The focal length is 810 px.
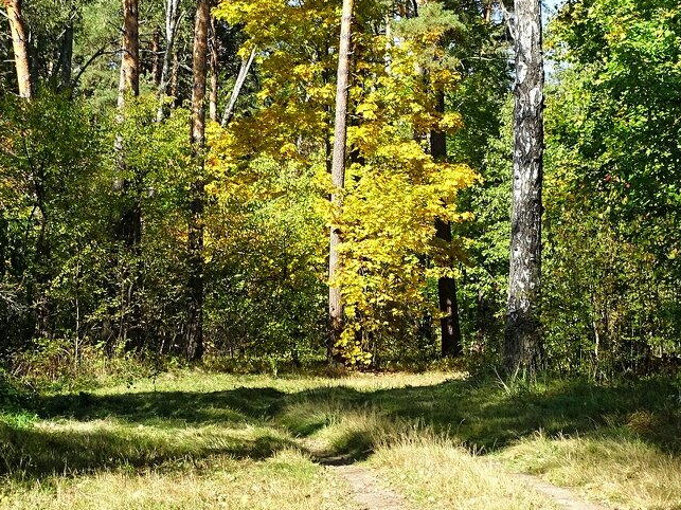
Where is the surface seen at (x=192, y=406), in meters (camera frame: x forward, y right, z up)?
(12.15, -2.22, -2.26)

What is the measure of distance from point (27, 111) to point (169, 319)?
6.13 meters

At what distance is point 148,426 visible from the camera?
9.96 meters

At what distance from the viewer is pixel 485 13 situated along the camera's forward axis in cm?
2975

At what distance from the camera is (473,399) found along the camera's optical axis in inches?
453

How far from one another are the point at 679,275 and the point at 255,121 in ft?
44.2

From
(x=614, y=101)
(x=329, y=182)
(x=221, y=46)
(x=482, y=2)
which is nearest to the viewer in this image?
(x=614, y=101)

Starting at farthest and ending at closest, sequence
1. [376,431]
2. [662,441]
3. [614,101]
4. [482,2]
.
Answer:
[482,2], [614,101], [376,431], [662,441]

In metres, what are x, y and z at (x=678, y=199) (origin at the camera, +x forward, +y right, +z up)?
(10.67, 4.34, 0.72)

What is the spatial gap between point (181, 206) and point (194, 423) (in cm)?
944

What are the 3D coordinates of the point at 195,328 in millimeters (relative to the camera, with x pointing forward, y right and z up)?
(19761, -3539, -1786)

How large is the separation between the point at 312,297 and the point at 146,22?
19022mm

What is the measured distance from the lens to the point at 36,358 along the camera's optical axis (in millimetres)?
15239

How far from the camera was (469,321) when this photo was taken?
1237 inches

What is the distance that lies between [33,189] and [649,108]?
39.2 ft

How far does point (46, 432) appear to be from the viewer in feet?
28.3

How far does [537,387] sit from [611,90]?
13.6ft

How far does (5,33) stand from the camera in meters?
24.4

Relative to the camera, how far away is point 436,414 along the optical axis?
1076cm

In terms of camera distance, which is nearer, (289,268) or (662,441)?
(662,441)

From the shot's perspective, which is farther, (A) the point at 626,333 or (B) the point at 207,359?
(B) the point at 207,359

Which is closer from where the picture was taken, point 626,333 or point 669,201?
point 669,201

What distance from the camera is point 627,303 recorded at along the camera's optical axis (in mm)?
12919
